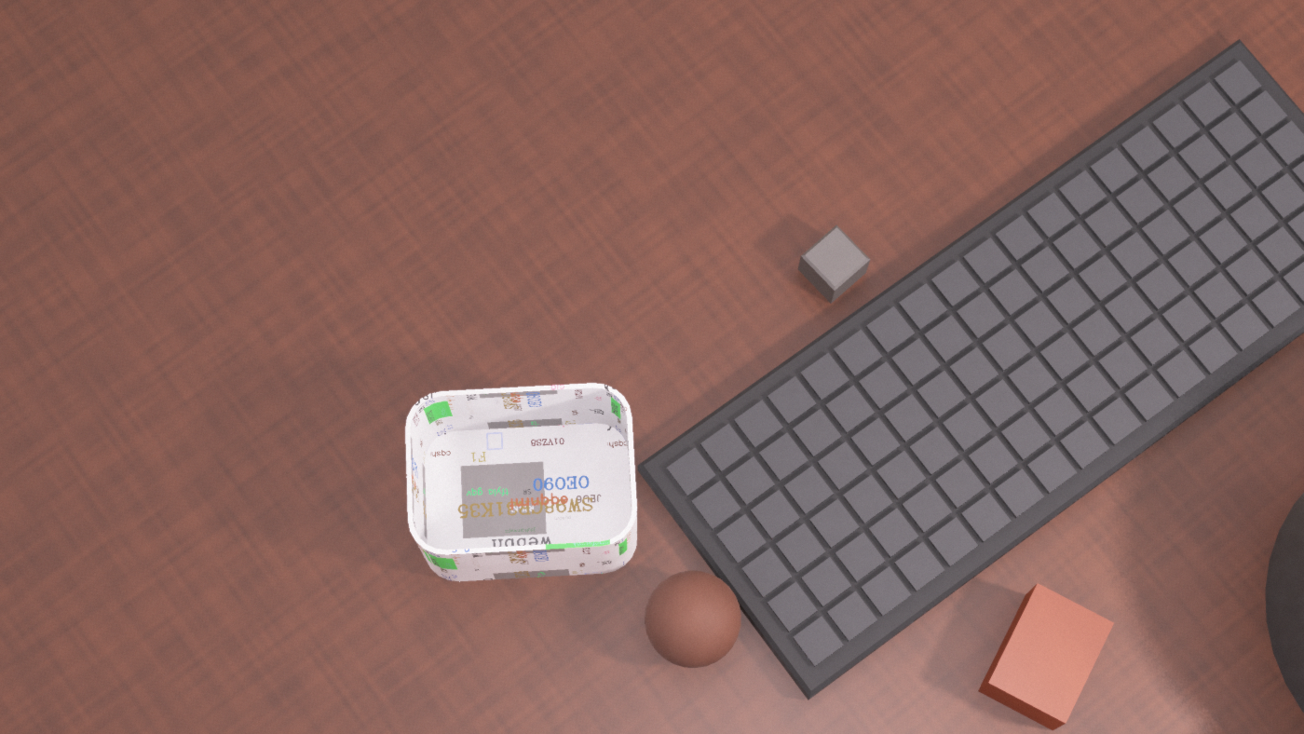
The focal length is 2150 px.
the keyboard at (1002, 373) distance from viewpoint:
0.987 m.
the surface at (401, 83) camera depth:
1.039 m.
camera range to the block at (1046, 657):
0.936 m.
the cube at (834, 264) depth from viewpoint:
0.992 m.
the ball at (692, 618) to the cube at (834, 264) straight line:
0.182 m.
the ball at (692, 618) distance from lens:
0.928 m.
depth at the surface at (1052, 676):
0.934 m.
